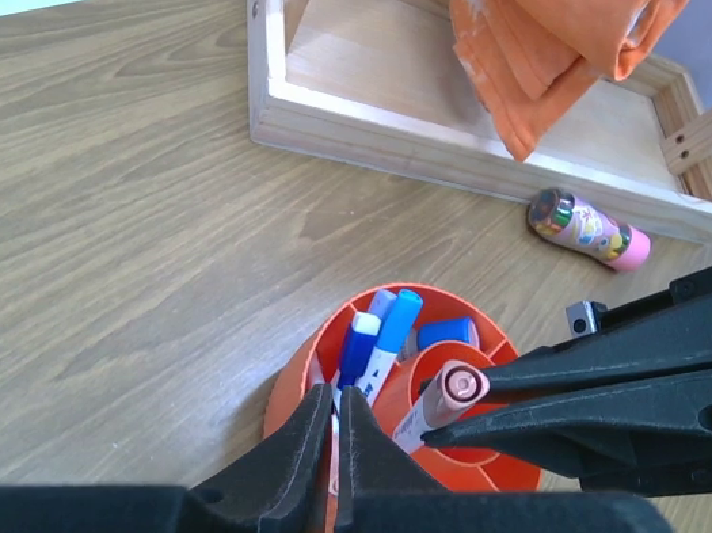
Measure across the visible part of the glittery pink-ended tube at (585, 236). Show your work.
True size ≈ 4.1 cm
Endpoints: (578, 251), (598, 210)
Size in pixels = √((598 - 578)² + (251 - 210)²) = 46 px
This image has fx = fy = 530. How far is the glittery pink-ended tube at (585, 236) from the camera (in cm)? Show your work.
Distance = focal length × true size / size in pixels = 530 × 4.1 / 46 = 47.2 cm
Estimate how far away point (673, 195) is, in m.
0.551
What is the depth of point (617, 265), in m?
0.528
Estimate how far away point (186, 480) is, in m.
0.305
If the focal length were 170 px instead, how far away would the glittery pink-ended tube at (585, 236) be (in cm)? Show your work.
Distance = focal length × true size / size in pixels = 170 × 4.1 / 46 = 15.2 cm
